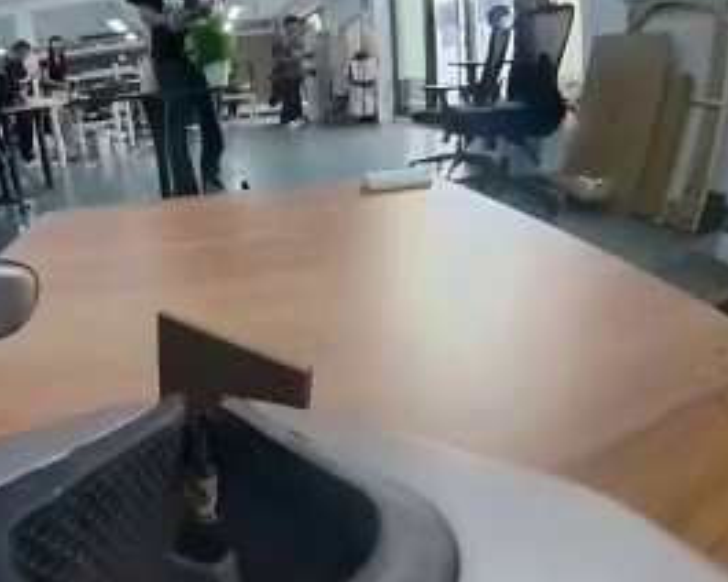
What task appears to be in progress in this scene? Possibly handling a flat, dark brown piece above a table.
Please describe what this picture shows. A gripper holds or hovers near a flat, dark brown piece over a wooden table, with several people, an office chair and large brown panels in the room behind it.
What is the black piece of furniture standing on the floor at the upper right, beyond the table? It is a black office chair.
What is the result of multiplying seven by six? Forty-two.
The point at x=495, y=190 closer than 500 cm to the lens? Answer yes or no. yes
